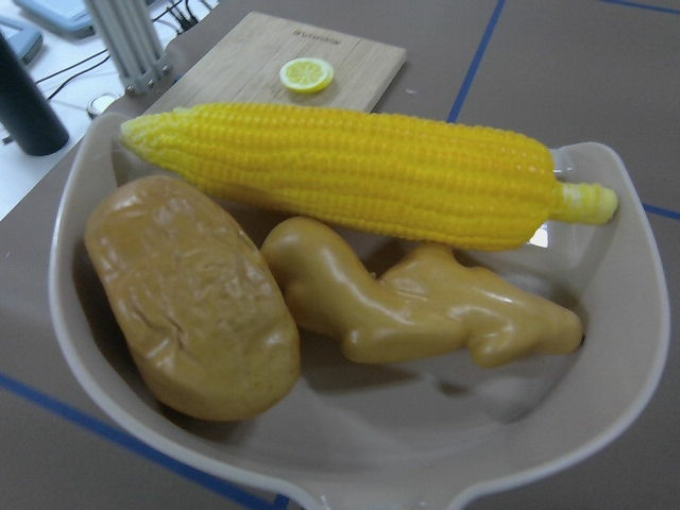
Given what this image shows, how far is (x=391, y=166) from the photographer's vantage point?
20.6cm

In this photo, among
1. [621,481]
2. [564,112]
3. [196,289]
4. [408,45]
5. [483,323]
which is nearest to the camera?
[196,289]

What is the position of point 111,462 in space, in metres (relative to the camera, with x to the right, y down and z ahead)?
(-0.177, 0.158, 0.381)

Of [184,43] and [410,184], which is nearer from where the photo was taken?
[410,184]

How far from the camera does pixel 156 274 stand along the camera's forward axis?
0.161 metres

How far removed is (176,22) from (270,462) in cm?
71.9

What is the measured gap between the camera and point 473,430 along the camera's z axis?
0.207 m

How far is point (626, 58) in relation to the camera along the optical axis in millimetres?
633

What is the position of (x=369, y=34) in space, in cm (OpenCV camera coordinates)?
(4.0, -31.0, 68.5)

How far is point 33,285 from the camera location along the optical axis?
47.5cm

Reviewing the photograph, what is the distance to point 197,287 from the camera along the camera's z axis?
0.160m

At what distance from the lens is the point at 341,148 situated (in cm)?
20.5

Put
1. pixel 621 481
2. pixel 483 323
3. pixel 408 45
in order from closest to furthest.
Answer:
pixel 483 323, pixel 621 481, pixel 408 45

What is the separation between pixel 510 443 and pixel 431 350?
51 mm

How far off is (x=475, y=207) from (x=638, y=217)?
0.073m

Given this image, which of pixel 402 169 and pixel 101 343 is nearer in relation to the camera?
pixel 101 343

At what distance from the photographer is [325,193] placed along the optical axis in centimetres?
21.1

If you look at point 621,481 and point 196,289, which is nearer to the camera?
point 196,289

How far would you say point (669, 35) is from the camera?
659 millimetres

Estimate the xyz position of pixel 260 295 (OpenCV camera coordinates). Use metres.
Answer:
(-0.027, 0.013, 0.167)

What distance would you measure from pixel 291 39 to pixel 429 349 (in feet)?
1.918

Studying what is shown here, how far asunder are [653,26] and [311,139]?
695 millimetres

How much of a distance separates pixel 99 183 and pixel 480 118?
480mm
